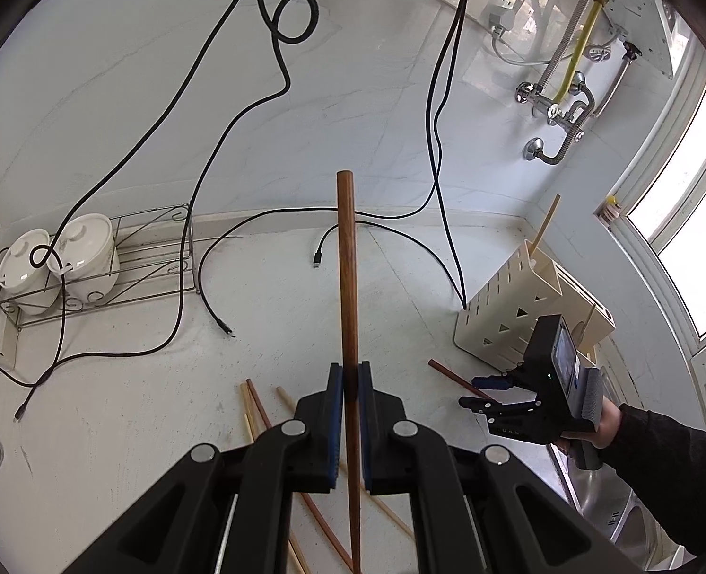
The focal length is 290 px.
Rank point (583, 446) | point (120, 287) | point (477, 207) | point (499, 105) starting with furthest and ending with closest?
1. point (477, 207)
2. point (499, 105)
3. point (120, 287)
4. point (583, 446)

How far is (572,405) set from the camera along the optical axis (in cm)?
19.8

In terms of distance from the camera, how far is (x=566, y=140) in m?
0.397

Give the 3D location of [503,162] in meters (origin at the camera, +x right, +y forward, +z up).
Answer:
(0.316, 0.515, 0.268)

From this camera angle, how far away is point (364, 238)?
0.488 meters

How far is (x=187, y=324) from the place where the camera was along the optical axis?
0.977ft

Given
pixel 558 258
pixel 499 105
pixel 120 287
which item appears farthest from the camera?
pixel 558 258

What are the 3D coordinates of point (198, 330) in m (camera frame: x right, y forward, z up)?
(-0.178, 0.298, -0.048)

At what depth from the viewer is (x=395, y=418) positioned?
88 millimetres

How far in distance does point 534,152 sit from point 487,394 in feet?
1.669

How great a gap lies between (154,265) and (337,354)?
0.274 m

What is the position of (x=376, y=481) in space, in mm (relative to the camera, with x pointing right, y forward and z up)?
(6, 64, -51)

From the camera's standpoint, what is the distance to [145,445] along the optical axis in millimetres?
199

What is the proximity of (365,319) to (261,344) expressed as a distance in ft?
0.461

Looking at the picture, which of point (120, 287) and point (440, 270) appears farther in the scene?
point (440, 270)

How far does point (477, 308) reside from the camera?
0.374 metres

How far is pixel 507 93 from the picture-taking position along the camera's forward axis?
0.362 meters

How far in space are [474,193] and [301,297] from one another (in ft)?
1.451

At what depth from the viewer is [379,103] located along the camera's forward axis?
33.1cm

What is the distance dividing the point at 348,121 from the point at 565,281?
35.1cm

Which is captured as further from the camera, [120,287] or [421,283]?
[421,283]

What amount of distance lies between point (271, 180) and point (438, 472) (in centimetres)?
39.0

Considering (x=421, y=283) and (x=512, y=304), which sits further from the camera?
(x=421, y=283)
